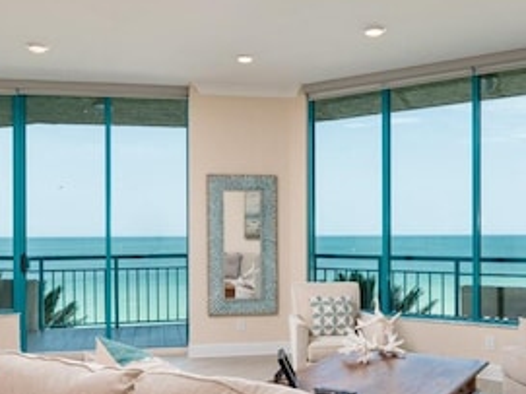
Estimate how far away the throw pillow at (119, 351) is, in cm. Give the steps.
Opposite edges: (94, 344), (151, 356)
Actual size ≈ 23.5 cm
Size in the image = sqrt((151 - 94)^2 + (356 - 344)^2) = 58 px
Focal length ≈ 570 px
Distance from the camera = focal length * actual size / size in the image = 570 * 23.5 / 58 = 230.9 cm
